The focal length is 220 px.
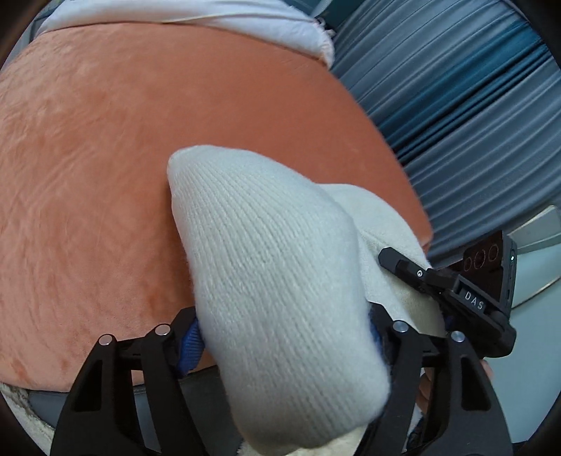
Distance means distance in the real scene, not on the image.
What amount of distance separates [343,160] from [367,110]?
1.24 meters

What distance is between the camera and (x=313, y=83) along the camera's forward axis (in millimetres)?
787

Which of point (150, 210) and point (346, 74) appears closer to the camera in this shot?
point (150, 210)

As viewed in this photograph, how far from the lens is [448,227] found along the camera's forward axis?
1.14 m

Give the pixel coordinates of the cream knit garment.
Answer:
(281, 281)

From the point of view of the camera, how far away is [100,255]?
172 millimetres

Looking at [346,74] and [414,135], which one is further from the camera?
[346,74]

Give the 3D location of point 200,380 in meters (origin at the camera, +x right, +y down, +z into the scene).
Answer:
(-0.087, 0.162, 0.178)

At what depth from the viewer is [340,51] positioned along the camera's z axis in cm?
142.1

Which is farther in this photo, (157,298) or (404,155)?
(404,155)

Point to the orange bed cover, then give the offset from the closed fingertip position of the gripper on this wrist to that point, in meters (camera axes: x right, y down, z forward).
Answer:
[105, 175], offset (-0.226, -0.104, 0.073)

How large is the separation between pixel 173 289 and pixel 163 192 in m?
0.12

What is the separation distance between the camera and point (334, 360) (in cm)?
6.6

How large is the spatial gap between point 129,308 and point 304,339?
0.20 meters

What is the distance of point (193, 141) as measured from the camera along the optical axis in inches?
12.04

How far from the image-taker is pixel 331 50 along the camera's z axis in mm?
1048

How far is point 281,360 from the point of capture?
0.07 metres

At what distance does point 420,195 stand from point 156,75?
1.57 meters

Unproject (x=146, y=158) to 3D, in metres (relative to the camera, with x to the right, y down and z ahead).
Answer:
(-0.189, -0.099, 0.248)
